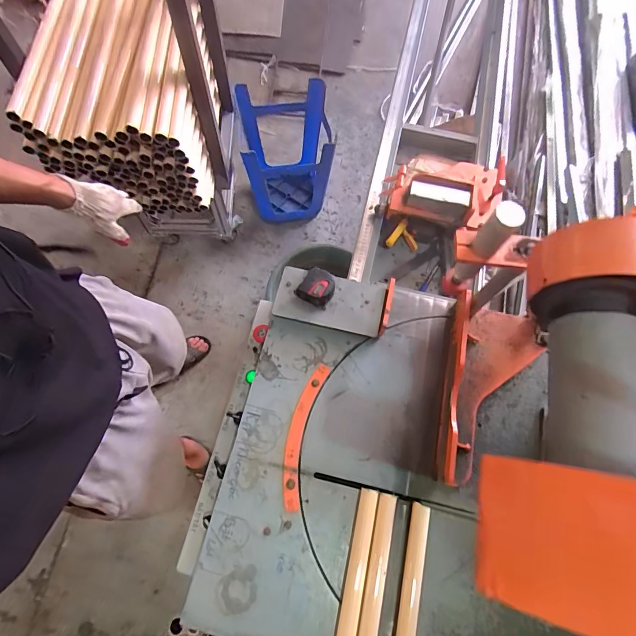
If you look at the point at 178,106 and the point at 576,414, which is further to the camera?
the point at 178,106

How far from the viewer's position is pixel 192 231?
4.822ft

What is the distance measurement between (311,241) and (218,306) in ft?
1.534

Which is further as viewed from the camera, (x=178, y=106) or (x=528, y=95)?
(x=528, y=95)

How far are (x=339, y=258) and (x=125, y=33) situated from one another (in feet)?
2.898

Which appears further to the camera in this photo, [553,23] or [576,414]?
[553,23]

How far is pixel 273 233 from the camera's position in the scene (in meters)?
1.638

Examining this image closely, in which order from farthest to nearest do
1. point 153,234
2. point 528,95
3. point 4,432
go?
1. point 528,95
2. point 153,234
3. point 4,432

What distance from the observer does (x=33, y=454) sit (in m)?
0.315

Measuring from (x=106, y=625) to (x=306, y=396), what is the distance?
1.040 meters

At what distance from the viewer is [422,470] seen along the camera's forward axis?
0.663m

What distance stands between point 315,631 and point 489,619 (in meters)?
0.257

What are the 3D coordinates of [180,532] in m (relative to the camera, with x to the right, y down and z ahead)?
(-0.446, 0.698, 1.255)

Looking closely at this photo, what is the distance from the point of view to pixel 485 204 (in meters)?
0.889

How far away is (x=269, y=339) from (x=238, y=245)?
95.0 centimetres

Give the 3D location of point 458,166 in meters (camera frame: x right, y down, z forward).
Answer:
(0.333, -0.359, 0.913)

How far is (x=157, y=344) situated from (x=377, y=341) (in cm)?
43.9

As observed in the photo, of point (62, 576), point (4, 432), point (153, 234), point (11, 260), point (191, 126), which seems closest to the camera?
point (4, 432)

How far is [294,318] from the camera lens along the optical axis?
0.714m

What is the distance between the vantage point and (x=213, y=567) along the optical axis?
596 millimetres

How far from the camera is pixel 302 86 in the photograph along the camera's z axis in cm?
184.6

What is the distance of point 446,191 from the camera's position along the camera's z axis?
0.821m

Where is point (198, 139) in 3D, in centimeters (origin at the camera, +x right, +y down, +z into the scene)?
(-33.5, -50.0, 108.3)
